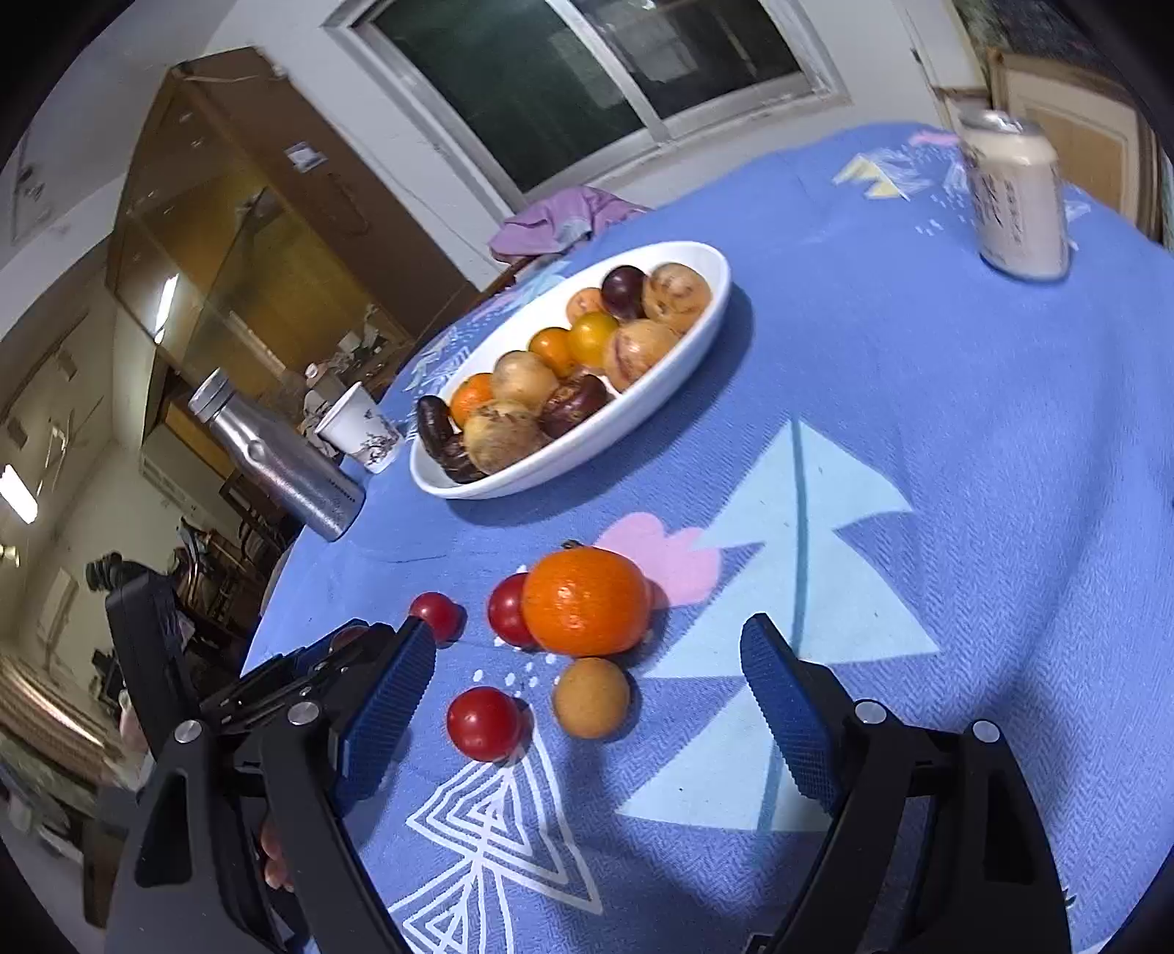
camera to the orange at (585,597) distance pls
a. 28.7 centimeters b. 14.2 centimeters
b.
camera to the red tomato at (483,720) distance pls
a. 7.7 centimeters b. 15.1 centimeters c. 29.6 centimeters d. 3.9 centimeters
b.
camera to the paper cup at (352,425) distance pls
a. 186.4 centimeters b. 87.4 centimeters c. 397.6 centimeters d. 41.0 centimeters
d.
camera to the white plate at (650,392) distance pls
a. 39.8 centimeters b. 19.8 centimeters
b.
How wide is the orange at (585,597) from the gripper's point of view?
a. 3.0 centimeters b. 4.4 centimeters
b.
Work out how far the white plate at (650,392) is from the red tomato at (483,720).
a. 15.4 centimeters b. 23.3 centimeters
a.
